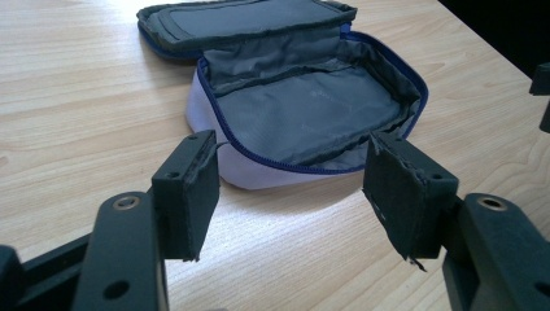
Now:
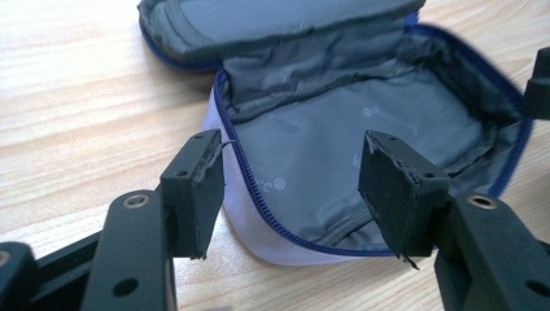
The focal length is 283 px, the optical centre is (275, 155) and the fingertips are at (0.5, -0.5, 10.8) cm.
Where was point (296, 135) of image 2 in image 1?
[259, 107]
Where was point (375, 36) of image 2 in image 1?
[319, 40]
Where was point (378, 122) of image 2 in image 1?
[321, 101]
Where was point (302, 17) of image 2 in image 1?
[262, 23]
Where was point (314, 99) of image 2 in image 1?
[273, 83]
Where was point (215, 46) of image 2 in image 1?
[198, 40]
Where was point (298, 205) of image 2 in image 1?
[261, 150]
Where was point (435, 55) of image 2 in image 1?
[365, 55]
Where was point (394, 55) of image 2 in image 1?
[336, 55]
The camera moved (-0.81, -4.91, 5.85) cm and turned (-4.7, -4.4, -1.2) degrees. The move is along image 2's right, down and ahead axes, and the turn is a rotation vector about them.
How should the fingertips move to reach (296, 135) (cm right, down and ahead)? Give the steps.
Same point in image 1: (259, 107)
Lens distortion: small
With the camera's turn undone = (259, 107) rotated by (4.7, 4.4, 1.2) degrees = (282, 83)
Parallax in y = 83 − 135 = -52 px
Pixels from centre = 83 − 155 = -72 px
Depth = (focal length × move down − pixels from centre × move ahead) ÷ parallax = (283 × (-4.91) − (-72) × 5.85) ÷ (-52) = (-1389.53 − (-421.2)) ÷ (-52) = -968.33 ÷ (-52) = 18.6 cm
Right of the camera = (x − centre x) × depth ÷ focal length = (296 − 275) × 18.6 ÷ 283 = 1.4 cm
Down from the camera = (y − centre y) × depth ÷ focal length = (135 − 155) × 18.6 ÷ 283 = -1.3 cm
Offset = (right, down, depth) − fingertips = (1.4, -1.3, 18.6) − (0.5, -0.5, 10.8) = (0.9, -0.8, 7.8) cm
If I closed now, would that point be between the fingertips? no
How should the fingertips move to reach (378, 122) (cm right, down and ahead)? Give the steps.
Same point in image 1: (321, 101)
Lens distortion: small
With the camera's turn undone = (321, 101) rotated by (4.7, 4.4, 1.2) degrees = (346, 77)
Parallax in y = 77 − 122 = -45 px
Pixels from centre = 77 − 155 = -78 px
Depth = (focal length × move down − pixels from centre × move ahead) ÷ parallax = (283 × (-4.91) − (-78) × 5.85) ÷ (-45) = (-1389.53 − (-456.3)) ÷ (-45) = -933.23 ÷ (-45) = 20.7 cm
Right of the camera = (x − centre x) × depth ÷ focal length = (378 − 275) × 20.7 ÷ 283 = 7.5 cm
Down from the camera = (y − centre y) × depth ÷ focal length = (122 − 155) × 20.7 ÷ 283 = -2.4 cm
Offset = (right, down, depth) − fingertips = (7.5, -2.4, 20.7) − (0.5, -0.5, 10.8) = (7.0, -1.9, 9.9) cm
If I closed now, would that point be between the fingertips? no
